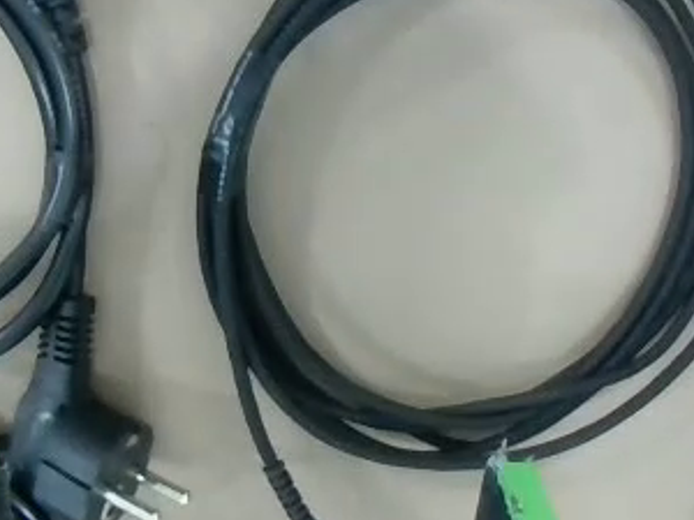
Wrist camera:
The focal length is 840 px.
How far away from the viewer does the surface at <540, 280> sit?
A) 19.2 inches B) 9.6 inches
B) 9.6 inches
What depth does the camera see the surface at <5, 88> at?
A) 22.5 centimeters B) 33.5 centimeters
A) 22.5 centimeters
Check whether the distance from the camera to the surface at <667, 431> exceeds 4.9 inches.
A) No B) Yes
B) Yes
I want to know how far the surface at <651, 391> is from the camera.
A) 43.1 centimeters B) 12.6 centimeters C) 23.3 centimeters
C) 23.3 centimeters
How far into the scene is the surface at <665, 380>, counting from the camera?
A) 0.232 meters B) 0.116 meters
A) 0.232 meters
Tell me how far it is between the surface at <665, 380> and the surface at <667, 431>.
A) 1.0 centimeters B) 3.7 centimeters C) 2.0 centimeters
B) 3.7 centimeters
